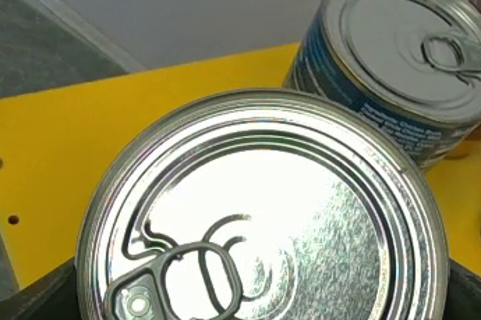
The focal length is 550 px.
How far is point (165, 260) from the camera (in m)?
0.124
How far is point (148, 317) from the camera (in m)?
0.122
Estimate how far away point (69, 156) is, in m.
0.272
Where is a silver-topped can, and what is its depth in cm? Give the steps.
Pixel: (262, 253)
Opposite edges: (78, 274), (446, 274)
Apparent size = 446 − 78 = 368 px
Physical size ≈ 8.2 cm
Distance from the camera = focal length × physical size / apparent size = 550 × 8.2 / 368 = 12.3 cm
